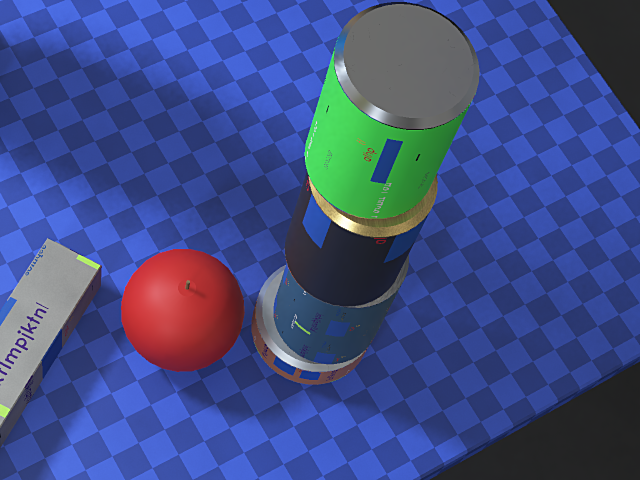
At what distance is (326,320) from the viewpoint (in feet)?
3.108

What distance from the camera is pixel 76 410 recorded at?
3.328ft

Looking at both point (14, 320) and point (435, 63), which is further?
point (14, 320)

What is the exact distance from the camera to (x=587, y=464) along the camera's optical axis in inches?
67.53

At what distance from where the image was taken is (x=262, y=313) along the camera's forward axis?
102.7 centimetres

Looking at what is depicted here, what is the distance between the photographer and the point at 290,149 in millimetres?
1125

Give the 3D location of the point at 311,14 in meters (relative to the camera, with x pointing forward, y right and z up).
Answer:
(1.180, -0.007, 0.179)

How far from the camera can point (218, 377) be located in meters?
1.040

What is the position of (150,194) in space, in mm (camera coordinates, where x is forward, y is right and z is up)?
(1092, -124, 33)

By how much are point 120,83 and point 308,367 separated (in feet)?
0.896

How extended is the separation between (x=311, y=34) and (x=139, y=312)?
11.95 inches

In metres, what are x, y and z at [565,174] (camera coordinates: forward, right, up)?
(1.153, 0.190, 0.051)

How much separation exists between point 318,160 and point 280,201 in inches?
12.14

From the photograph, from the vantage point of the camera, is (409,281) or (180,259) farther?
(409,281)

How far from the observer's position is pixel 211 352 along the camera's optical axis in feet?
3.254

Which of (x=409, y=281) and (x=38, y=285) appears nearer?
(x=38, y=285)

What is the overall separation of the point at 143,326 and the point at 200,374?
75 mm

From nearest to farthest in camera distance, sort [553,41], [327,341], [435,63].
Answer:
[435,63]
[327,341]
[553,41]

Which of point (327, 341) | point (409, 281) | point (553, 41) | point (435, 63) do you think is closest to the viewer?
point (435, 63)

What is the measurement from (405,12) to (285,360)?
340mm

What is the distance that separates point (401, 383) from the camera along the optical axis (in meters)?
1.059

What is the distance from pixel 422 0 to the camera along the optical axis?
1202 mm

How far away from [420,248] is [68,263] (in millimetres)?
262
